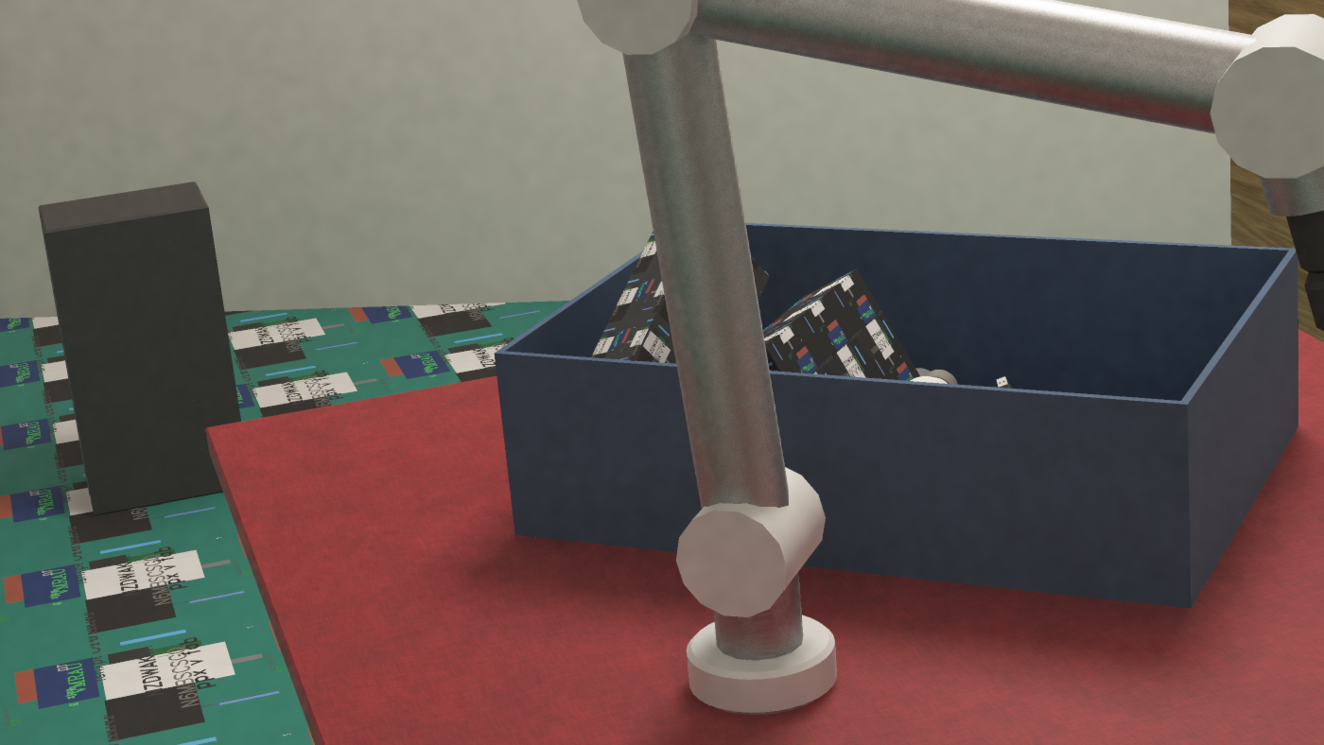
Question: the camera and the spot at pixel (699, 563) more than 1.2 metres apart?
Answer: yes

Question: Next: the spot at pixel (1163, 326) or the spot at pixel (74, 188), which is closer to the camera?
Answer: the spot at pixel (1163, 326)

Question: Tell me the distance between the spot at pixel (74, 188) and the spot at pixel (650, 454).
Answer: about 3.47 metres

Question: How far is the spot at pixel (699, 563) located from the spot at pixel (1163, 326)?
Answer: about 0.67 metres

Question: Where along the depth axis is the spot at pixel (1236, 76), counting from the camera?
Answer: about 1.55 metres

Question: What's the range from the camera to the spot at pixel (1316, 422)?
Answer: about 2.29 metres

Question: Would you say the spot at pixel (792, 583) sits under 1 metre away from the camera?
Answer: no

